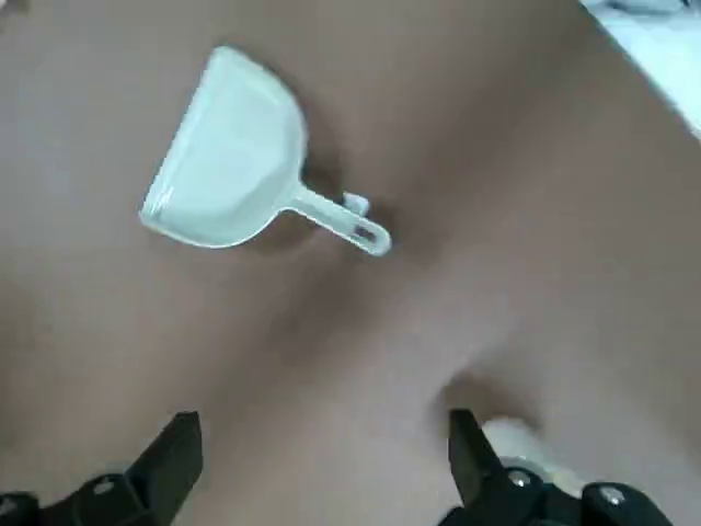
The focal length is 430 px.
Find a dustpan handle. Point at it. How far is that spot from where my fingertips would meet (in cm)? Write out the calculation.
Where the fingertips would meet: pixel (328, 413), depth ≈ 15.6 cm
Dustpan handle: pixel (366, 235), depth ≈ 47.7 cm
Ahead = object depth - fingertip depth = 47.7 - 15.6 = 32.1 cm
Right of the fingertips ≈ 2.5 cm
Down from the fingertips ≈ -8.8 cm
Total distance = √(ahead² + right² + down²) = √(32.1² + 2.5² + (-8.8)²) = 33.4 cm
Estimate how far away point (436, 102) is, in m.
0.529
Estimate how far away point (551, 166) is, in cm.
54.2
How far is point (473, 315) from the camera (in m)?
0.566
